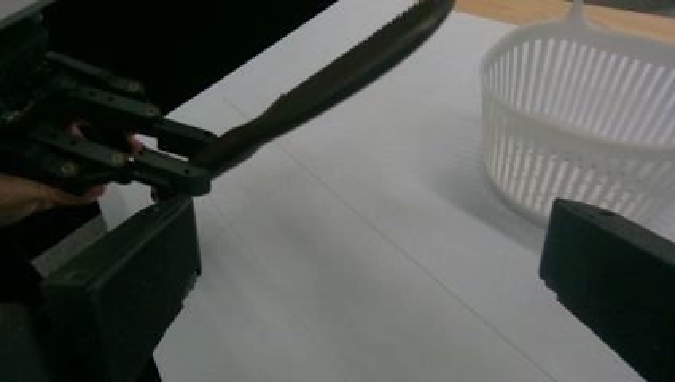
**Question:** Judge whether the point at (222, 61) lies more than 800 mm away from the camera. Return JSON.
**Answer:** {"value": true}

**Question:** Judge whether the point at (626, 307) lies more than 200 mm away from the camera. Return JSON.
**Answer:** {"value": false}

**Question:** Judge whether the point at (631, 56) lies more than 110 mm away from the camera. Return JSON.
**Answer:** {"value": true}

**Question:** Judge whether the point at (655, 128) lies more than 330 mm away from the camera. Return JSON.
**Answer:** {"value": false}

